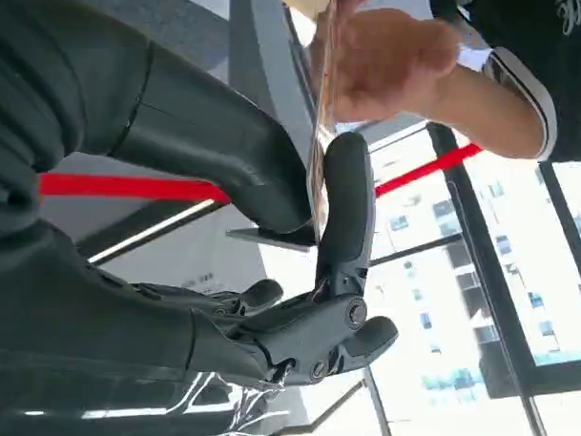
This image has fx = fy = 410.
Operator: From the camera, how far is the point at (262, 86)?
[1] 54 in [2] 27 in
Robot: 1
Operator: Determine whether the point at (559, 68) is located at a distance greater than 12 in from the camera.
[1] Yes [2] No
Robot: 1
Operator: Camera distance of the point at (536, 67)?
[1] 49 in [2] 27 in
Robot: 2
